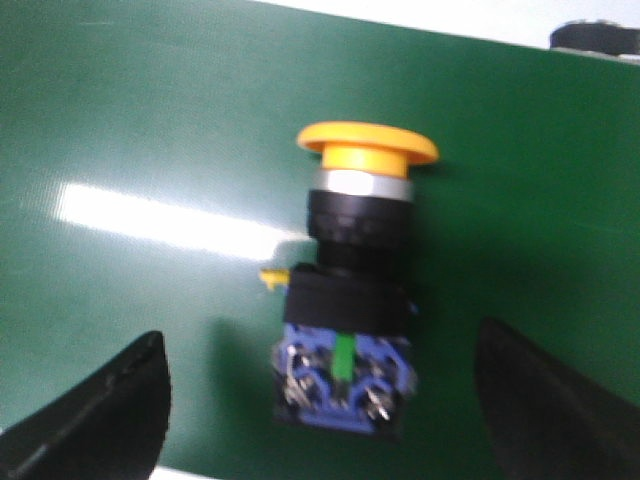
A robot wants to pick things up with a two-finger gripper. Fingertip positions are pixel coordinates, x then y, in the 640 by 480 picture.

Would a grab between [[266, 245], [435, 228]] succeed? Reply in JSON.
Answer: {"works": true}

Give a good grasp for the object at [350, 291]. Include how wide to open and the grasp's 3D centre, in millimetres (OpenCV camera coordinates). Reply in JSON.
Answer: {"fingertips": [[254, 186], [463, 385]], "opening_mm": 84, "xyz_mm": [12, 16, 145]}

